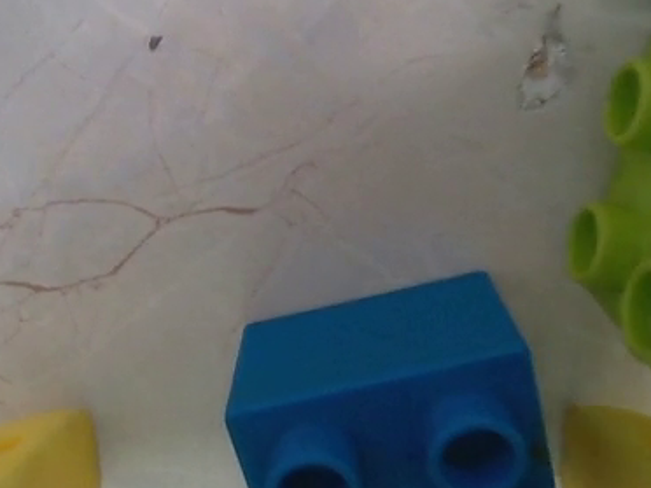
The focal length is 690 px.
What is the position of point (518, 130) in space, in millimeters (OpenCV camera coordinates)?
(22, -13, 79)

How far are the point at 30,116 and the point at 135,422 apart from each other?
0.04m

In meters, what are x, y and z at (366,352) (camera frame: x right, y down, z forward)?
(0.004, 0.012, 0.076)

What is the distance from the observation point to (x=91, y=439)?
0.09 meters

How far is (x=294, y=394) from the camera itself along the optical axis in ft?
0.23

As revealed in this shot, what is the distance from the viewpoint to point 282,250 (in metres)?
0.09

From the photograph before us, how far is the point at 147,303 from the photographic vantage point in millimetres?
87

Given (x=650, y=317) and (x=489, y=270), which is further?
(x=489, y=270)

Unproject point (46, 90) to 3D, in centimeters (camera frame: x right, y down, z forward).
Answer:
(-3.2, -1.8, 7.7)

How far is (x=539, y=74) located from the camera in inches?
3.02

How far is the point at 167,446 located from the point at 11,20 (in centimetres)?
5.8

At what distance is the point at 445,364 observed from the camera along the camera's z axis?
0.231ft

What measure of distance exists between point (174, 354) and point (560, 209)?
0.05 metres

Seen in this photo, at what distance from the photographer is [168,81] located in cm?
7.7

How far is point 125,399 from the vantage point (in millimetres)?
92

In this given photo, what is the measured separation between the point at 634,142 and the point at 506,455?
3.4cm

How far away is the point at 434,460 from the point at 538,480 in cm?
1.4

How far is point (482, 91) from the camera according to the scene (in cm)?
7.7
